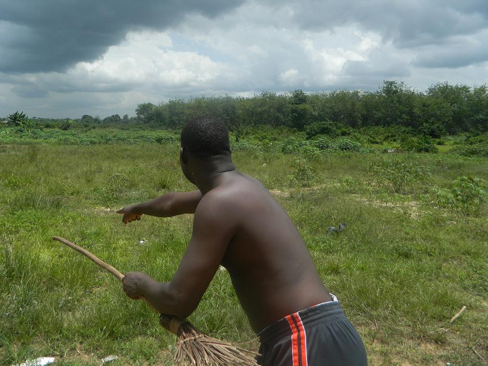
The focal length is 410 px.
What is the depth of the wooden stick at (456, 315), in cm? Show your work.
Edges: (466, 306), (449, 323)
Actual size ≈ 19.8 cm
Apparent size = √((466 − 449)² + (323 − 306)²) = 24 px
Depth = focal length × actual size / apparent size = 410 × 19.8 / 24 = 338.2 cm
